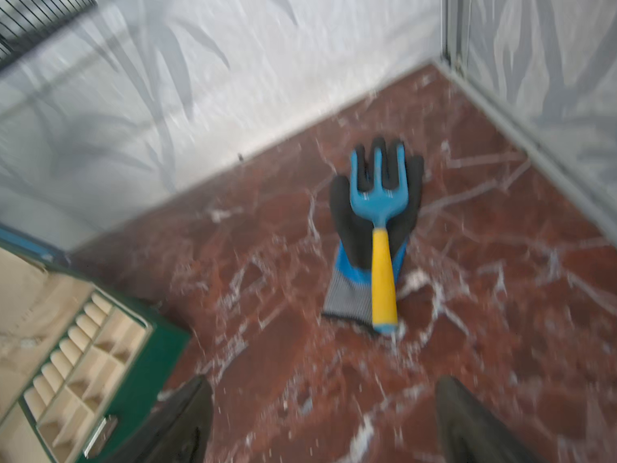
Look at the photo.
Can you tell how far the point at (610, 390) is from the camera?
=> ~20.1 centimeters
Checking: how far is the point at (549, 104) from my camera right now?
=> ~34.1 centimeters
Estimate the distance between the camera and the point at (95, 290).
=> ~42.3 centimeters
